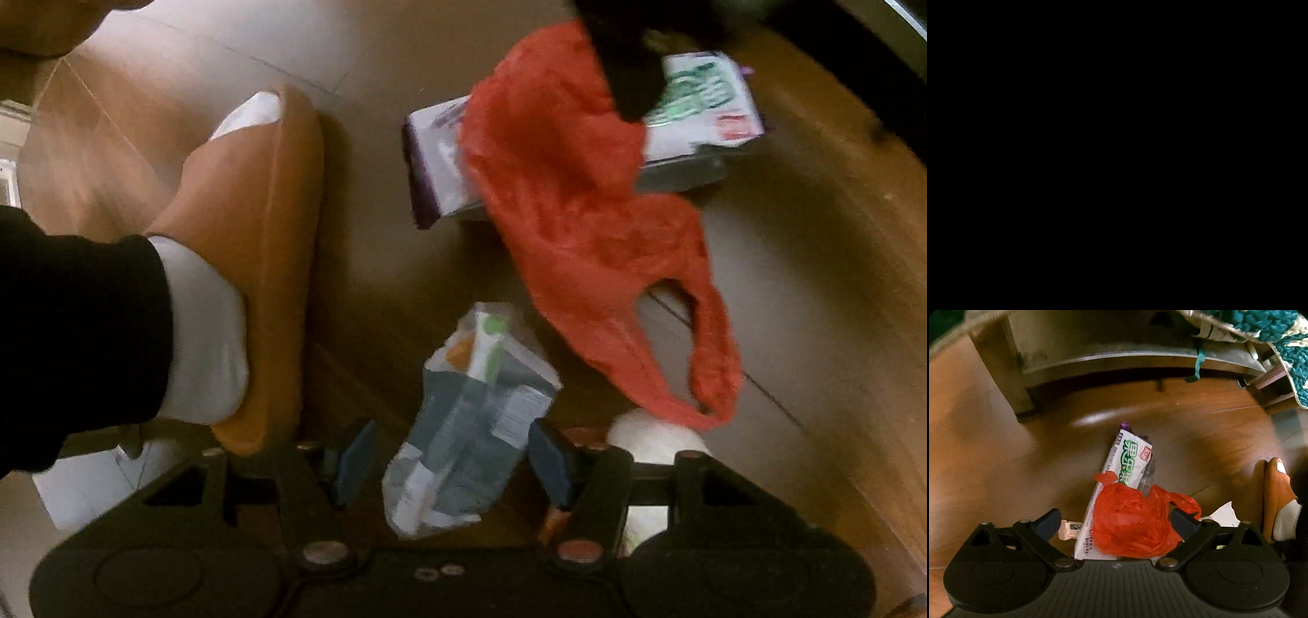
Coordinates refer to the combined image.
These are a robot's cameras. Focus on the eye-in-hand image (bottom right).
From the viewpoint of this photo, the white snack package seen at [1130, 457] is 0.238 metres away.
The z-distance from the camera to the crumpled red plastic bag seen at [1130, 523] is 0.183 metres.
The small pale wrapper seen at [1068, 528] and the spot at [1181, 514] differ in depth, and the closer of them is the spot at [1181, 514].
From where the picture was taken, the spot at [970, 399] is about 0.230 metres away.
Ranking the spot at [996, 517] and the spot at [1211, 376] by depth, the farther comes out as the spot at [1211, 376].
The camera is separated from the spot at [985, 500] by 0.224 metres.
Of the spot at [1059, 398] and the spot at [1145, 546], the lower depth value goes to the spot at [1145, 546].
